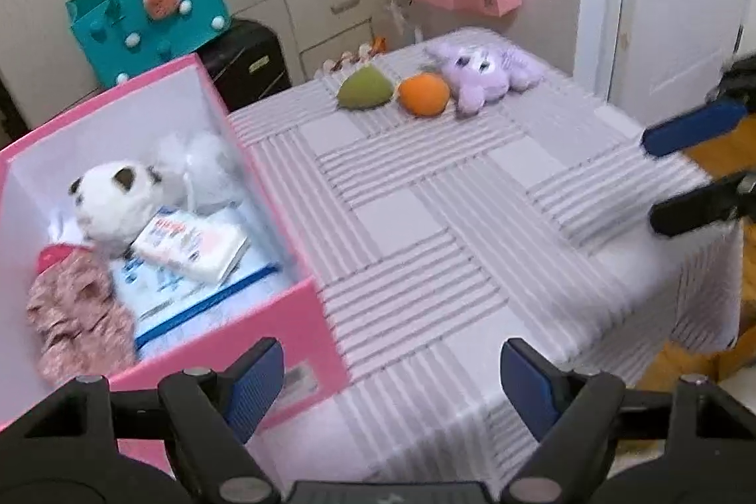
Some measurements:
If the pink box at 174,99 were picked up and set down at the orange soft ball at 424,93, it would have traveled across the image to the right.
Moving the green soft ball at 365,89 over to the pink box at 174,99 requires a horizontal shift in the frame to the left.
